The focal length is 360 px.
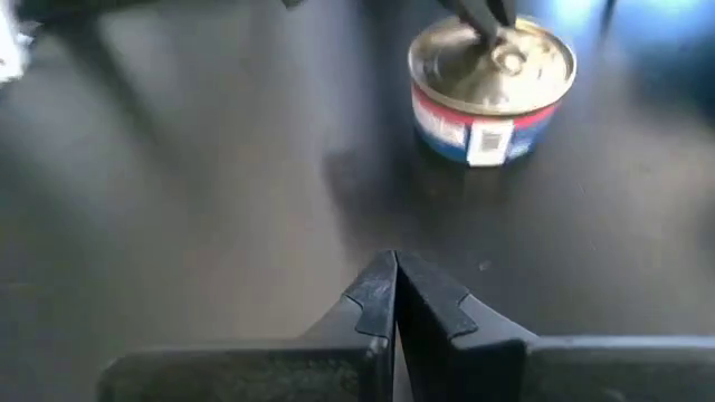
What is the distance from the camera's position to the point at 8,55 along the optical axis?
31.9 centimetres

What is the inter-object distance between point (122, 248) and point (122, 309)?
3.8 cm

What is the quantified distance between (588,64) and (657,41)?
0.186ft

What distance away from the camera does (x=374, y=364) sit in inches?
1.50

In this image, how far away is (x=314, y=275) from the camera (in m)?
0.178

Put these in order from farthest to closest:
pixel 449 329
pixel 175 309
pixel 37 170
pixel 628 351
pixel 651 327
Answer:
pixel 37 170, pixel 175 309, pixel 651 327, pixel 449 329, pixel 628 351

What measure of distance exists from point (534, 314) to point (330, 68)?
8.52 inches

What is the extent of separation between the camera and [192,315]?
0.173m

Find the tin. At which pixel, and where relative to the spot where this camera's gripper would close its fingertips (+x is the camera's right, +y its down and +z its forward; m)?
[493,91], offset (0.054, -0.074, 0.072)

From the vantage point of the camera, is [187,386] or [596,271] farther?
[596,271]

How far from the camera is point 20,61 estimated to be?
1.078ft

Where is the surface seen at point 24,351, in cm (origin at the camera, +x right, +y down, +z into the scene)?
(-16.2, 7.1, 17.2)

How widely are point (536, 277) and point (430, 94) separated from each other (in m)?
0.103

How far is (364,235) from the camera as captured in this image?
0.189 meters

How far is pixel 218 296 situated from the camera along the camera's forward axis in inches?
6.98

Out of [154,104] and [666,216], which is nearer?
[666,216]

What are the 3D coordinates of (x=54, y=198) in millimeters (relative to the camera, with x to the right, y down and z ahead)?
(-197, -2, 228)

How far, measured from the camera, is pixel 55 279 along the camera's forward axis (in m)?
0.193
